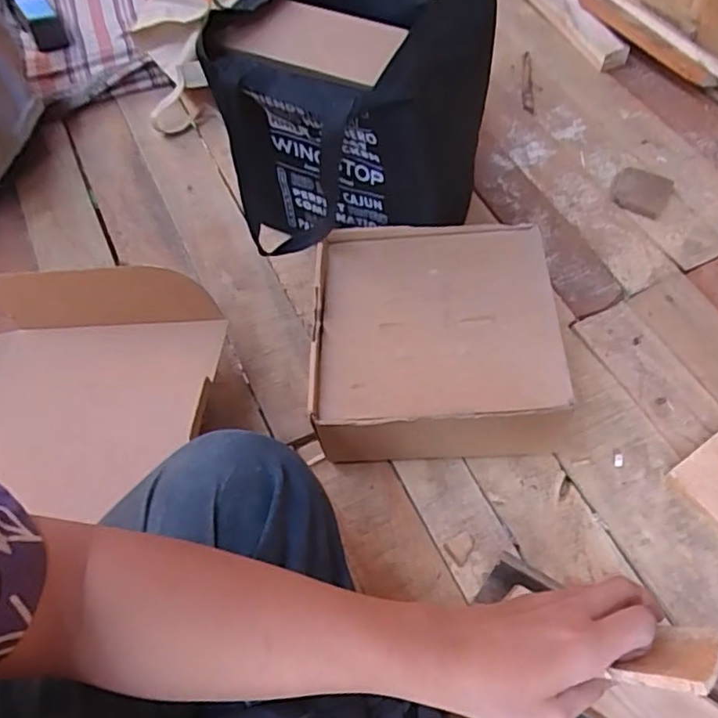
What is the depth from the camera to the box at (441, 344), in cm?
67.6
